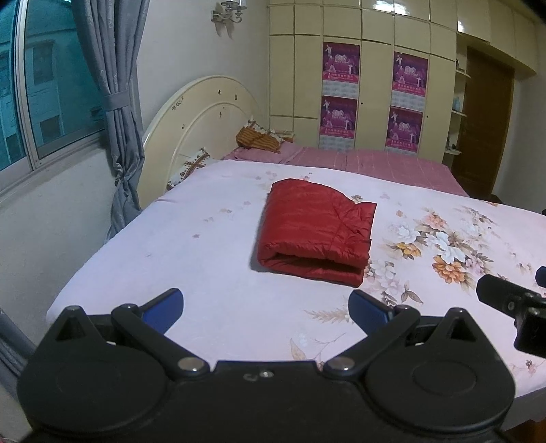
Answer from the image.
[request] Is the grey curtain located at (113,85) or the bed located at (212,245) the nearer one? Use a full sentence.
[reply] Looking at the grey curtain located at (113,85) and the bed located at (212,245), the camera sits closer to the bed.
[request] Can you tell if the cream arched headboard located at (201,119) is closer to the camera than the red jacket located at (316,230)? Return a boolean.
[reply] False
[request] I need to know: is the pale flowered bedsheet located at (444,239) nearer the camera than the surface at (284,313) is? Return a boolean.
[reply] False
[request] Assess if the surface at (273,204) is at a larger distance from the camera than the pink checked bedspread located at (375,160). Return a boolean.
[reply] False
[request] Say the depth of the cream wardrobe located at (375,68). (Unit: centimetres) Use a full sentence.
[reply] The range from the camera to the cream wardrobe located at (375,68) is 202.5 centimetres.
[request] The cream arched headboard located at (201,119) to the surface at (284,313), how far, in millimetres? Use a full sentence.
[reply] The vector from the cream arched headboard located at (201,119) to the surface at (284,313) has a length of 1352 millimetres.
